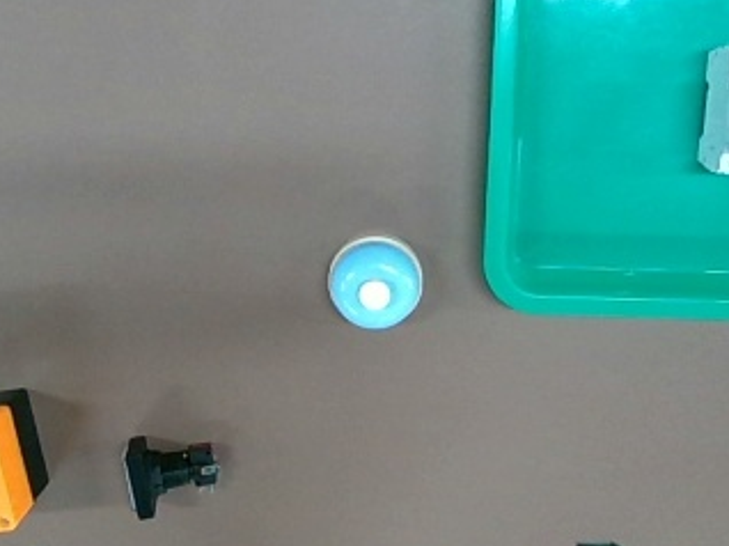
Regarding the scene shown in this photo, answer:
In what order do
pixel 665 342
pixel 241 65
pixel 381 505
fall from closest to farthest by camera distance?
pixel 241 65 < pixel 665 342 < pixel 381 505

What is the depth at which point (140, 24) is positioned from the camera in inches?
22.68

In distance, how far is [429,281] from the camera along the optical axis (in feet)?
2.013

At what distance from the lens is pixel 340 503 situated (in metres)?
0.660

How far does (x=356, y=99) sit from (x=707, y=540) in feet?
1.348

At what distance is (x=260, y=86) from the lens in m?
0.584

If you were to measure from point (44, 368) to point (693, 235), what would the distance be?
46.4cm

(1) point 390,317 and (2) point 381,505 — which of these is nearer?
(1) point 390,317

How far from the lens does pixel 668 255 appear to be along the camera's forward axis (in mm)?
601

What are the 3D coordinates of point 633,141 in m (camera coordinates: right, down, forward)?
(0.179, -0.087, 0.583)

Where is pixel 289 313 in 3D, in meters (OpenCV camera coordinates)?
(-0.052, 0.028, 0.624)

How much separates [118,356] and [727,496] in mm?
452

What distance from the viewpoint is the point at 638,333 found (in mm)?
617

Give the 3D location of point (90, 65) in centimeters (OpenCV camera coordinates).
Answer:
(-18.2, -13.8, 58.4)

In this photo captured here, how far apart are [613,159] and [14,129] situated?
40.3 centimetres

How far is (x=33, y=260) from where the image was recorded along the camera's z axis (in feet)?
2.037

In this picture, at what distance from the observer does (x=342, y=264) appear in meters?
0.589

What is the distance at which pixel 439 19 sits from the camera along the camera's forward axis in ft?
1.864

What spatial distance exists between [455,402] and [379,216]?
0.475ft

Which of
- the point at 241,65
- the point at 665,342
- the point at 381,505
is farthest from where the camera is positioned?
the point at 381,505

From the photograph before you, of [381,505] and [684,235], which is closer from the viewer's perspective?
[684,235]

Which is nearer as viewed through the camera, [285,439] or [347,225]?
[347,225]

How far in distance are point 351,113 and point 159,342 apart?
212 millimetres
